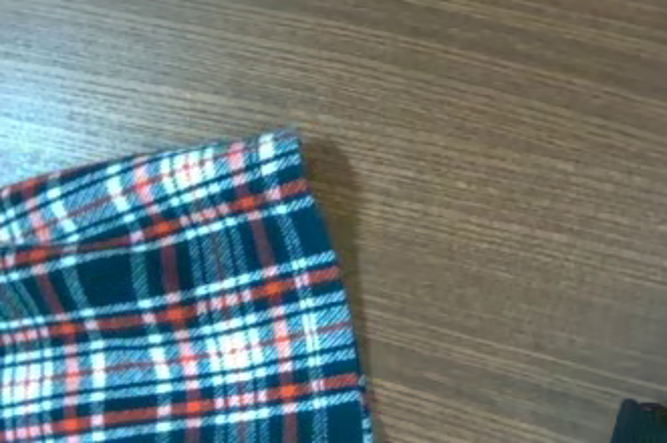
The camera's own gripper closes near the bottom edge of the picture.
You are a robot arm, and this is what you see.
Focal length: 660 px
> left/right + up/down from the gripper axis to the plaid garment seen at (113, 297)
0.077 meters left, then 0.069 meters down.
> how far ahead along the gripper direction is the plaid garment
0.138 meters.
